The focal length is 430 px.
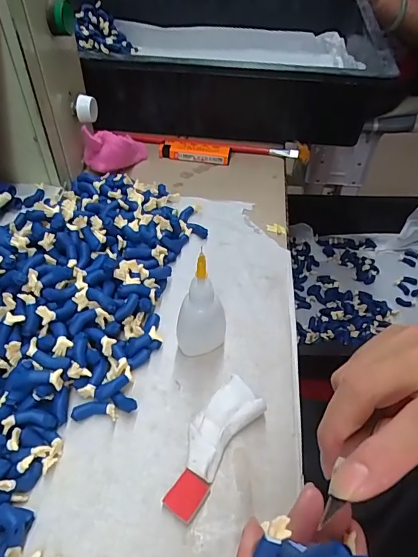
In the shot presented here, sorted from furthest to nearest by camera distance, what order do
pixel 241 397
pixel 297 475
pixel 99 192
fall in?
pixel 99 192, pixel 241 397, pixel 297 475

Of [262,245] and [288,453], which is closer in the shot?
[288,453]

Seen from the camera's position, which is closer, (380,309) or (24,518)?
(24,518)

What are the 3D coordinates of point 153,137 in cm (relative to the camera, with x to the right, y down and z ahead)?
(-6.6, -16.8, 50.5)

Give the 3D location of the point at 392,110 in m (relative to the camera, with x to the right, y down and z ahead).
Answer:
(0.443, -0.406, 1.025)

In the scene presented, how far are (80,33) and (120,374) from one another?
1.799 feet

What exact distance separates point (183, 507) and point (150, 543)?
24 mm

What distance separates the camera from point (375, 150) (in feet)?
3.638

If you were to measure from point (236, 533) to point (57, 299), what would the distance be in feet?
0.594

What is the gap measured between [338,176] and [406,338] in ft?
3.481

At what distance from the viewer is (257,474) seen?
9.85 inches

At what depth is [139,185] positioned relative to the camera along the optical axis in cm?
41.7

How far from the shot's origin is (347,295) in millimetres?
651

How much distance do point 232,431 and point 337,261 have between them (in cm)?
50.7

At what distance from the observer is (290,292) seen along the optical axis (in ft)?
1.139

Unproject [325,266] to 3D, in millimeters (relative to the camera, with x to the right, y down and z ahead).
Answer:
(193, -19, 704)

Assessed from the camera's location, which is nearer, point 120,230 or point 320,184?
point 120,230

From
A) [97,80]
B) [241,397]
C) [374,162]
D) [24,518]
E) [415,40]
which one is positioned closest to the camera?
[24,518]

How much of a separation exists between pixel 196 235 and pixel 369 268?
1.360 feet

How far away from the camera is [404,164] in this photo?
46.15 inches

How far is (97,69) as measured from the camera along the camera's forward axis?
18.00 inches

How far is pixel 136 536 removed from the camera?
228 mm

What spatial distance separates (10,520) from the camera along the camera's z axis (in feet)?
0.715
